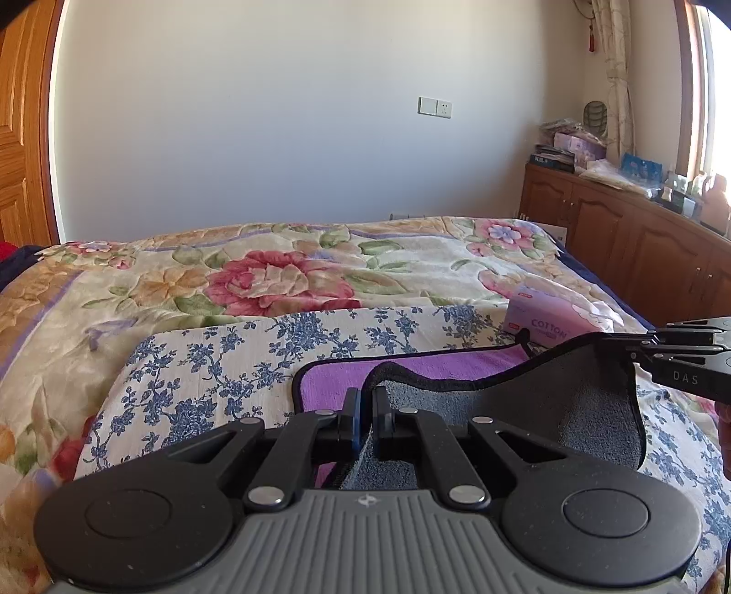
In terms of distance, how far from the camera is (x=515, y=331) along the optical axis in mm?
438

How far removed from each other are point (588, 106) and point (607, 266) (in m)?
1.10

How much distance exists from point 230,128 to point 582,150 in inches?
65.73

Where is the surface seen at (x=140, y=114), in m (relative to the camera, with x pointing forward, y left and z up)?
(1.067, 1.025, 0.905)

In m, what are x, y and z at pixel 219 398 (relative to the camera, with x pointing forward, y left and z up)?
(0.305, 0.147, -0.081)

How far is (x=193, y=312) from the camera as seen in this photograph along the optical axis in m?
0.48

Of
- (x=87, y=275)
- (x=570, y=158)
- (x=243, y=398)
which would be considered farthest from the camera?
(x=570, y=158)

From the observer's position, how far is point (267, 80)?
1167 millimetres

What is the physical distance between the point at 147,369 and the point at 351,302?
30.2 cm

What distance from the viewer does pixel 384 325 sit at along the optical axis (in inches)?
17.61

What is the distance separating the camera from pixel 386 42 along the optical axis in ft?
3.87

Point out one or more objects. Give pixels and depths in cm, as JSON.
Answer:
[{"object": "towel", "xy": [571, 402], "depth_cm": 20.4}, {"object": "blue-flowered cloth", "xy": [219, 361], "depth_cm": 35.7}, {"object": "long cabinet", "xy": [640, 247], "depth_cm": 99.3}]

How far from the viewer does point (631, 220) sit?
1.02 m

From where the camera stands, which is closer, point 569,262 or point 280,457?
point 280,457

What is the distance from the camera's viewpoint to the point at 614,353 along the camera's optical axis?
213 mm

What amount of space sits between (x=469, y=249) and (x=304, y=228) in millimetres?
403

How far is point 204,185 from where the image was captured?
4.374 feet

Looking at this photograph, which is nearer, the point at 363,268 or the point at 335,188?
the point at 363,268
